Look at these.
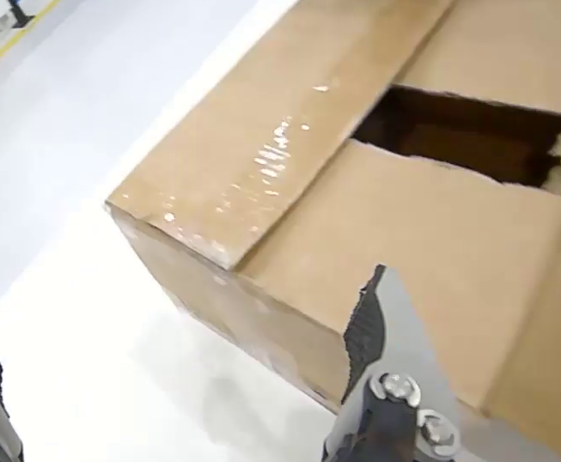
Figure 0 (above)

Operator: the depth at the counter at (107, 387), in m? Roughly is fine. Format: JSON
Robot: {"estimate_m": 0.35}
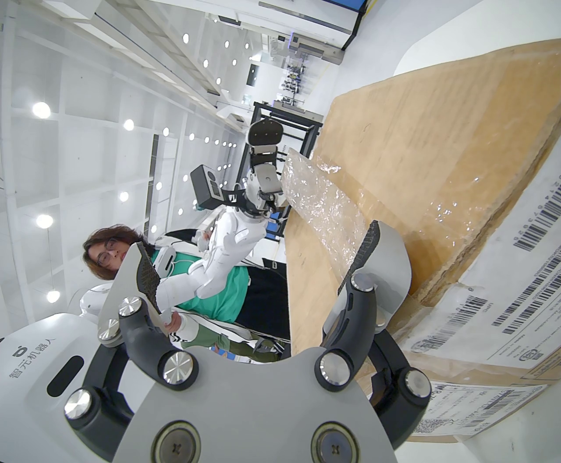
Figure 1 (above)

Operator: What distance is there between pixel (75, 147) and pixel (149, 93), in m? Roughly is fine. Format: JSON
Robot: {"estimate_m": 1.78}
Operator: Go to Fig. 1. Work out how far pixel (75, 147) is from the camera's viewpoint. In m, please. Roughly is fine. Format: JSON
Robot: {"estimate_m": 2.76}
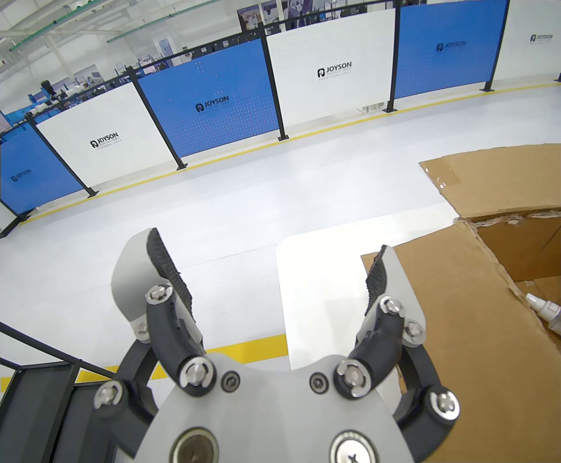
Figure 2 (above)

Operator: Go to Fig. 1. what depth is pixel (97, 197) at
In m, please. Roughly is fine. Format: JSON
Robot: {"estimate_m": 3.35}
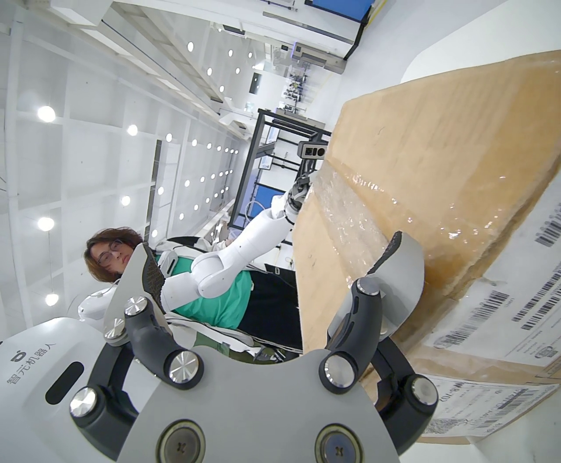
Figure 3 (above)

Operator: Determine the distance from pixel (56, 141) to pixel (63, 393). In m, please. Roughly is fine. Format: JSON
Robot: {"estimate_m": 3.49}
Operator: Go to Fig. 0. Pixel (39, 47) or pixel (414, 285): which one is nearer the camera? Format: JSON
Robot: {"estimate": "pixel (414, 285)"}
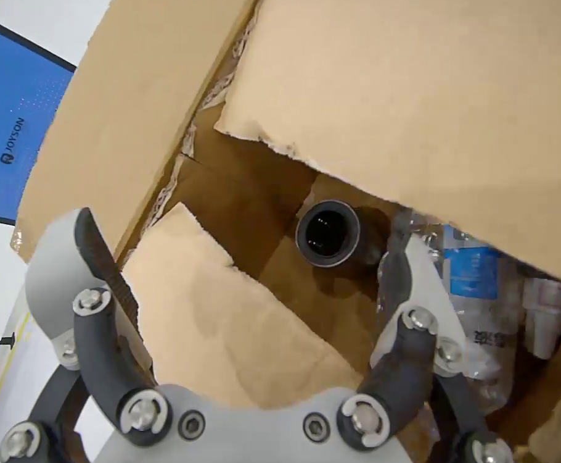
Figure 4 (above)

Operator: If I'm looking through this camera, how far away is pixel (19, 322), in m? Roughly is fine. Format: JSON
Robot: {"estimate_m": 2.78}
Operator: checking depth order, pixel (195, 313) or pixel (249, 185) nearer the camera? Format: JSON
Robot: {"estimate": "pixel (195, 313)"}
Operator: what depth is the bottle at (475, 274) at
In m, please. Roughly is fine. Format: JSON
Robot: {"estimate_m": 0.17}
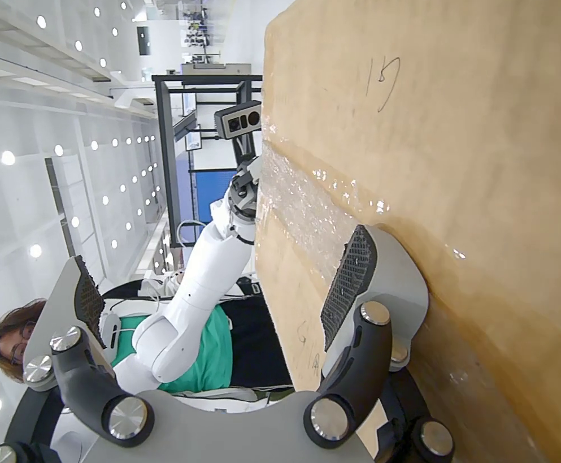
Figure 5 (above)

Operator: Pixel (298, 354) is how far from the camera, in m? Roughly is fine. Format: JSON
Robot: {"estimate_m": 0.20}
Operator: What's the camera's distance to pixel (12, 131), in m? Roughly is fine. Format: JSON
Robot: {"estimate_m": 3.00}
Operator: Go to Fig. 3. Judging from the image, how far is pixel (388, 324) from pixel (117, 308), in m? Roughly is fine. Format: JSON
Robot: {"estimate_m": 0.11}
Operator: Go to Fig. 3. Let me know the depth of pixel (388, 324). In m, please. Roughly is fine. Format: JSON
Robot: {"estimate_m": 0.08}
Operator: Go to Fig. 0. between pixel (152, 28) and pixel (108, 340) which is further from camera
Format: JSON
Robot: {"estimate": "pixel (152, 28)"}
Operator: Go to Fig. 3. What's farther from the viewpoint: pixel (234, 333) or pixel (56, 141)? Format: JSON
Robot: {"estimate": "pixel (56, 141)"}
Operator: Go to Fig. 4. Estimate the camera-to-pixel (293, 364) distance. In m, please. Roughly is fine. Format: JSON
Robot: {"estimate_m": 0.12}
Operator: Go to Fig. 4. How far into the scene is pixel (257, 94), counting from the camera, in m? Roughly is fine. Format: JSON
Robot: {"estimate_m": 0.18}
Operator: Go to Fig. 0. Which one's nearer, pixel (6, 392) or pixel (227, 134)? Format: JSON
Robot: {"estimate": "pixel (227, 134)"}
